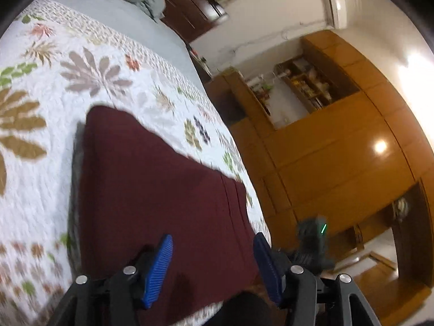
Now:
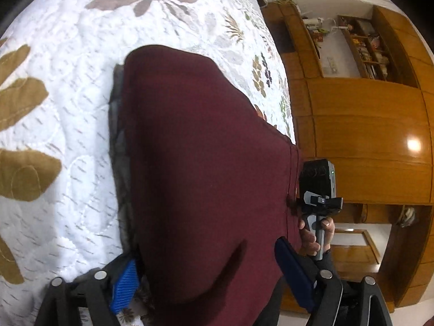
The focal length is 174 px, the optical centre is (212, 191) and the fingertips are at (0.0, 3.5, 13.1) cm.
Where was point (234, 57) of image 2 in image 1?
[164, 121]
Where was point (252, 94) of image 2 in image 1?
[186, 148]
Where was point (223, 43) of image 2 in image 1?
[153, 113]
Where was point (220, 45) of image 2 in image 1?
[150, 114]
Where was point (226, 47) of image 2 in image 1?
[155, 115]
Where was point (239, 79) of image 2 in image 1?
[169, 136]
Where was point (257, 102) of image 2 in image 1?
[191, 154]
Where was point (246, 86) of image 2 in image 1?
[177, 142]
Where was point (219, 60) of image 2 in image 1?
[148, 123]
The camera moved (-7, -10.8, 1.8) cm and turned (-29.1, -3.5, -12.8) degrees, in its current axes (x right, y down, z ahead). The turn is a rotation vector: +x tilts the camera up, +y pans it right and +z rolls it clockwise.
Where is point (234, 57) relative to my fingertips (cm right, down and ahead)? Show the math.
Same point in image 1: (164, 121)
Lens distortion: too large to triangulate
Depth ≈ 21.5 cm
Right of the camera ≈ 3.6 cm
Down from the camera ≈ -21.3 cm
Offset = (right, down, depth) - fingertips = (3.6, -21.3, 21.5) - (0.0, 3.5, 13.1) = (3.6, -24.8, 8.4) cm
Between the fingers? no
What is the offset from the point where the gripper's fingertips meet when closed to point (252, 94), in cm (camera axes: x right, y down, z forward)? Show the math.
Same point in image 1: (186, 148)
Lens distortion: too large to triangulate
Depth ≈ 27.4 cm
Right of the camera ≈ 7.4 cm
Down from the camera ≈ -17.5 cm
Offset = (right, down, depth) - fingertips = (7.4, -17.5, 27.4) - (0.0, 3.5, 13.1) = (7.4, -21.0, 14.3) cm
Between the fingers? no
